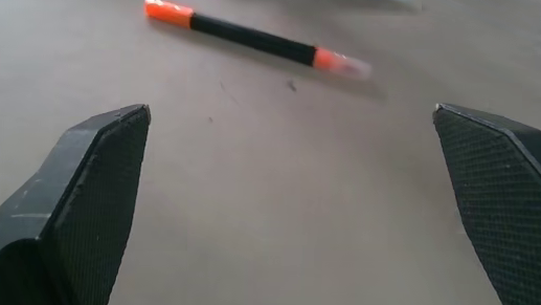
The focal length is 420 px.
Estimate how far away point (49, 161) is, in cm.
6.9
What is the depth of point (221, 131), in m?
0.199
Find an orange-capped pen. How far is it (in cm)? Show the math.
Location: (183, 16)
Opposite edges: (145, 5), (370, 73)
Apparent size = sqrt((370 - 145)**2 + (73 - 5)**2) = 235 px
Real size ~ 14.0 cm
Distance = focal length * real size / apparent size = 420 * 14.0 / 235 = 25.0 cm
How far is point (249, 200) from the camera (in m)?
0.175
